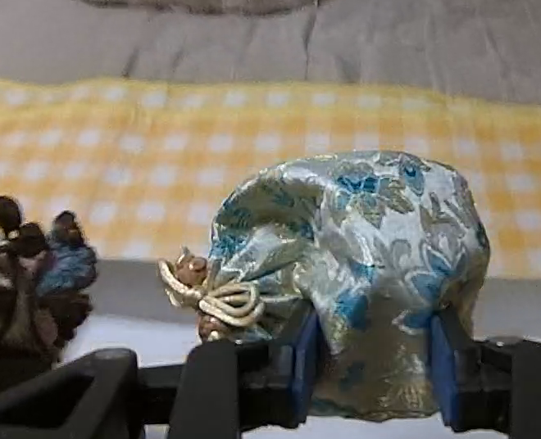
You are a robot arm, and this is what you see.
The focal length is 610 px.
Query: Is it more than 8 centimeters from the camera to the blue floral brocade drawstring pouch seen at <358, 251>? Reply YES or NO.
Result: YES
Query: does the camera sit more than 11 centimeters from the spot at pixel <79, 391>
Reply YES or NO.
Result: NO
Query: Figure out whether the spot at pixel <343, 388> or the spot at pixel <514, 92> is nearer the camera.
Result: spot at pixel <343, 388>
